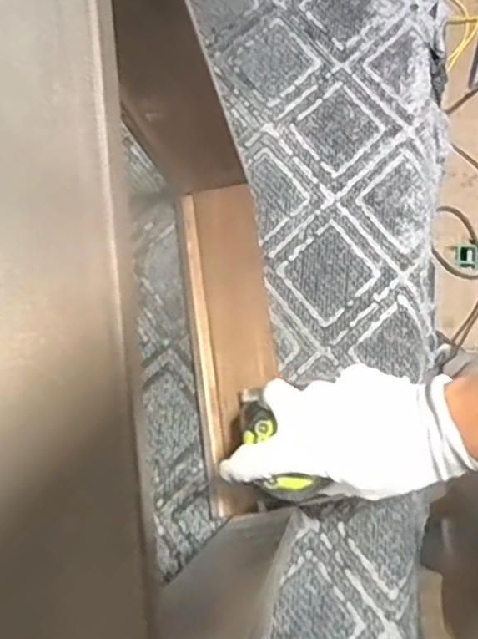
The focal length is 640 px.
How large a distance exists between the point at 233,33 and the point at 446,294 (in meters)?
0.864

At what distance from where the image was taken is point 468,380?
16.85 inches

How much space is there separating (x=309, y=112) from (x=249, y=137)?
73 mm

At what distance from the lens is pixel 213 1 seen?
729 mm

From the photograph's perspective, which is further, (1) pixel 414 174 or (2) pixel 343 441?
(1) pixel 414 174

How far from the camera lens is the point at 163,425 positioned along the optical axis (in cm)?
66.3

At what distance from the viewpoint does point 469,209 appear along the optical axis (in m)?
1.412

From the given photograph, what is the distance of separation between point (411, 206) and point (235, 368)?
9.83 inches

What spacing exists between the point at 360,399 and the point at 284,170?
0.299m

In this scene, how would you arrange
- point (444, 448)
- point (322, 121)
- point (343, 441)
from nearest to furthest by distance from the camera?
1. point (444, 448)
2. point (343, 441)
3. point (322, 121)

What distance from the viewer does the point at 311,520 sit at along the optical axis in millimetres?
629

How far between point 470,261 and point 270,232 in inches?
34.21

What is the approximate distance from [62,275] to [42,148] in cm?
3.5

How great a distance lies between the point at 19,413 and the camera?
159 mm

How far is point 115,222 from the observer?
0.164m

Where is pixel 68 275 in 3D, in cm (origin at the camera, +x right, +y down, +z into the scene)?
(-4.0, -1.1, 16.1)

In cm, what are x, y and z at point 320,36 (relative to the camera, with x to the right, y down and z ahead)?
(9.4, -32.8, 70.7)

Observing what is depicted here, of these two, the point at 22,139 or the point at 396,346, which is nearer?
the point at 22,139

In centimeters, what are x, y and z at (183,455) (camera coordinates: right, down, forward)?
(-5.0, 12.9, 65.7)

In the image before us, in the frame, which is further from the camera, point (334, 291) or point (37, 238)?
point (334, 291)

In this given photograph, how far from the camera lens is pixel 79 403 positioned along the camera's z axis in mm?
156

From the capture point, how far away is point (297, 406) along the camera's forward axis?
0.501 meters

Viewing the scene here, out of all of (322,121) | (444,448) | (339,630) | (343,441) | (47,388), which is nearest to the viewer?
(47,388)
